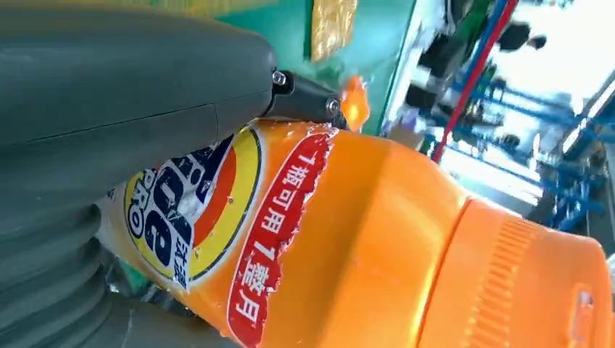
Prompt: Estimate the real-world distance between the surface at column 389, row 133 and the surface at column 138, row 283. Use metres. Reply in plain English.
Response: The 3D distance between the surface at column 389, row 133 and the surface at column 138, row 283 comes to 0.887 meters.

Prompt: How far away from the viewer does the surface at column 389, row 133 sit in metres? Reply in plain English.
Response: The camera is separated from the surface at column 389, row 133 by 1.068 meters.

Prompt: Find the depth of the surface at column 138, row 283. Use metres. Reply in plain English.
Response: The photo places the surface at column 138, row 283 at a depth of 0.372 meters.

